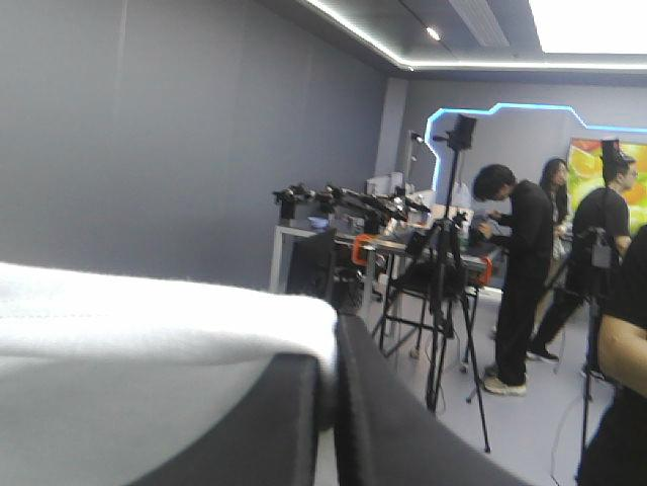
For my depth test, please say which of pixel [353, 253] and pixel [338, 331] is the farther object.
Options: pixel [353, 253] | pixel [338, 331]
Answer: pixel [353, 253]
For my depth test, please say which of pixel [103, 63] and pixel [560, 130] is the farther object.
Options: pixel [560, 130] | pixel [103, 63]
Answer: pixel [560, 130]
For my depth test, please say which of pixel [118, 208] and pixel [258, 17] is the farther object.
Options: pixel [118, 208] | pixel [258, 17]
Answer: pixel [258, 17]
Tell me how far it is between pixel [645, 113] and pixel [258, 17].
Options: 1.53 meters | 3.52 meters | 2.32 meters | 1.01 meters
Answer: 3.52 meters
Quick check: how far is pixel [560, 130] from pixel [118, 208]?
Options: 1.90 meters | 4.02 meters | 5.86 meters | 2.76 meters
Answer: 4.02 meters
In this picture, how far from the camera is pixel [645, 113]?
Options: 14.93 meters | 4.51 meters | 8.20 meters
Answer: 4.51 meters
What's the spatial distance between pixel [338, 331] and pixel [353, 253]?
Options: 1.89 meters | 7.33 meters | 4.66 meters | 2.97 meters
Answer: 2.97 meters
